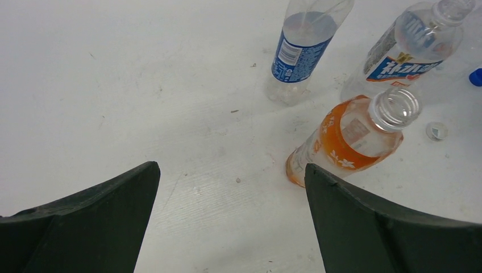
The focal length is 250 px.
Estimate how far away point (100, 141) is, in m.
0.365
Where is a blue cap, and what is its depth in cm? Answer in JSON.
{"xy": [476, 76], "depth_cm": 43.1}
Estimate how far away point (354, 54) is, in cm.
44.1
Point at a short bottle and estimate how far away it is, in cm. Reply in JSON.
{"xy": [357, 136], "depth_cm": 18.9}
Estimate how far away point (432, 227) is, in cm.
5.3
